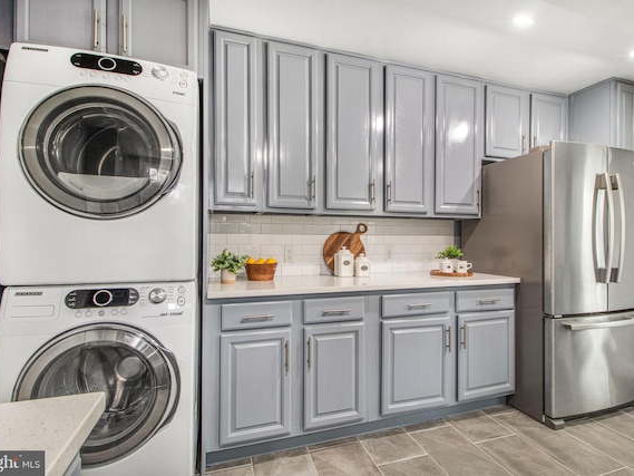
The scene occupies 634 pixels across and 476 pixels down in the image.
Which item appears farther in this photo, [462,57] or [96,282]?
[462,57]

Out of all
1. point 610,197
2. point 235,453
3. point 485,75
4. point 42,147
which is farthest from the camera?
point 485,75

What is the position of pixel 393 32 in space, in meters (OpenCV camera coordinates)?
(0.50, -1.34, 2.24)

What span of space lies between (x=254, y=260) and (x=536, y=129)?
2656 millimetres

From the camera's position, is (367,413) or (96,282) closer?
(96,282)

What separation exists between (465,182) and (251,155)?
171 cm

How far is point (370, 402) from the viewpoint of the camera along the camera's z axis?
214 cm

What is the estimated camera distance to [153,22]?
166 cm

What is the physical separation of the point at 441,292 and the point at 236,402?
1443mm

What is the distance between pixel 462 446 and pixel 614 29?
2701 mm

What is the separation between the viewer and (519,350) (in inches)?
97.7

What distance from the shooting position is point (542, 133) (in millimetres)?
2987

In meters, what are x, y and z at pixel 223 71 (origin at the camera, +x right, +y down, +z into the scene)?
(-0.58, -1.03, 2.14)

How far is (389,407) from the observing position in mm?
2163

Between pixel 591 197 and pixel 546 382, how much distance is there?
1289mm

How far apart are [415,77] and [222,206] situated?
1.73 m

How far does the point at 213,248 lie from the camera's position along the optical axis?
8.10ft

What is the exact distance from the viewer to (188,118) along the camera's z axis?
60.7 inches

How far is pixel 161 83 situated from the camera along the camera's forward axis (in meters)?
1.50

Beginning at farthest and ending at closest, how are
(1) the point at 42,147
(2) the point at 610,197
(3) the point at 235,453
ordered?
(2) the point at 610,197 → (3) the point at 235,453 → (1) the point at 42,147

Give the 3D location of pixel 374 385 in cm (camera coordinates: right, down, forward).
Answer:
(36, 92, 215)

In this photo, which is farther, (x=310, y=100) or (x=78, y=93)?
(x=310, y=100)

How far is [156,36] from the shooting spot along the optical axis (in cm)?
166
